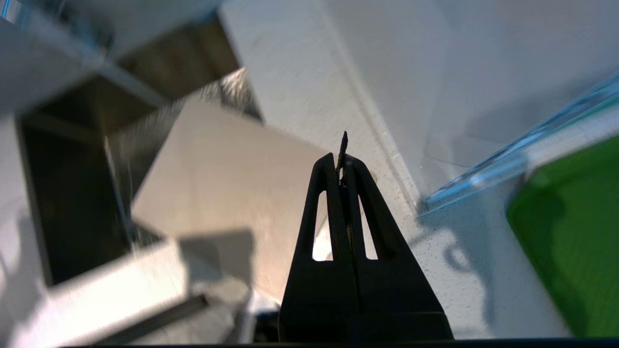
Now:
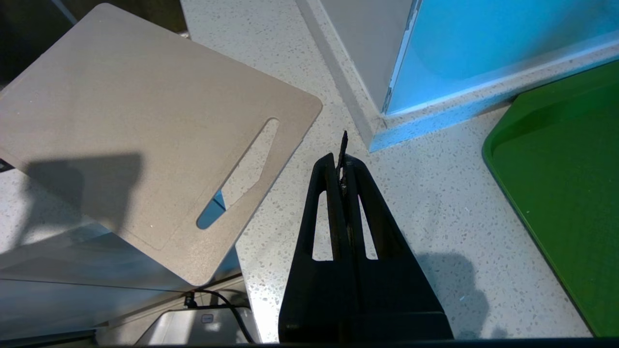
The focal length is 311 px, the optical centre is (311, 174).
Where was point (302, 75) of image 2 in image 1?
[358, 149]
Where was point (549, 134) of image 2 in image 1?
[570, 191]
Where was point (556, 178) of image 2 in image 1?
[572, 231]
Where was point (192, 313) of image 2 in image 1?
hidden
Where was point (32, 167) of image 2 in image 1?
[182, 243]
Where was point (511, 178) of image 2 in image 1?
[533, 233]
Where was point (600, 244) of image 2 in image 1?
[604, 286]
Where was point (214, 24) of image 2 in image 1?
[281, 107]
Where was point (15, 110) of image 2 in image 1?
[158, 198]
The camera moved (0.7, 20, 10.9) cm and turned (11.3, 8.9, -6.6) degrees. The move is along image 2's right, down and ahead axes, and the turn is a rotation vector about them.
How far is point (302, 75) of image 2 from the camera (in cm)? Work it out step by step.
Same point in image 1: (358, 149)
Lens distortion: small
Without the rotation = (358, 149) rotated by (-11.3, -8.9, 6.6) degrees = (308, 213)
Parallax in y = 213 - 75 = 138 px
Pixels from centre = 213 - 174 = 39 px
Depth = (focal length * move down - pixels from centre * move ahead) / parallax = (311 * 20 - 39 * 10.9) / 138 = (6220 - 425.1) / 138 = 5794.9 / 138 = 42.0 cm
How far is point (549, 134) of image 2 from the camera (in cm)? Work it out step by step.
Same point in image 1: (570, 191)
Lens distortion: small
Without the rotation = (570, 191) rotated by (-11.3, -8.9, 6.6) degrees = (498, 274)
Parallax in y = 274 - 134 = 140 px
Pixels from centre = 274 - 174 = 100 px
Depth = (focal length * move down - pixels from centre * move ahead) / parallax = (311 * 20 - 100 * 10.9) / 140 = (6220 - 1090) / 140 = 5130 / 140 = 36.6 cm
